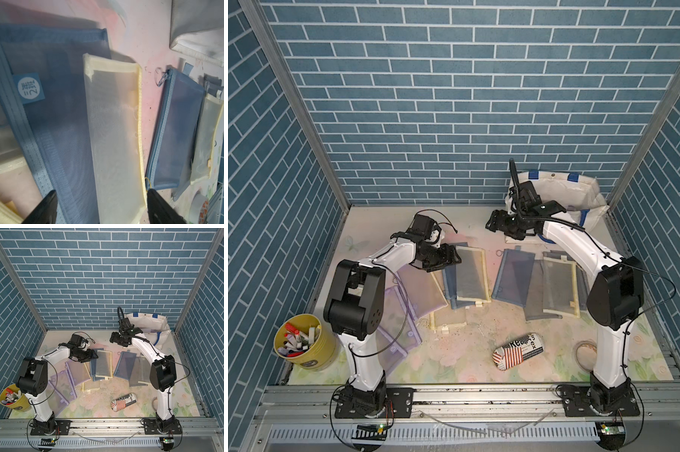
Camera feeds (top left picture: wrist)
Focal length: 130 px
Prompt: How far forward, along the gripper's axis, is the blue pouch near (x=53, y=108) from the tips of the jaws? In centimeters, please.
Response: around 5.3 cm

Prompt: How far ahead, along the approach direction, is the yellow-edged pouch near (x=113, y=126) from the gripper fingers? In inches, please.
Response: around 3.4 in

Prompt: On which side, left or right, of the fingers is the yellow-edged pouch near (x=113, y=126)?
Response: right

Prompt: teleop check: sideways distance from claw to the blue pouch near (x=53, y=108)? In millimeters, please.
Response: 49 mm left

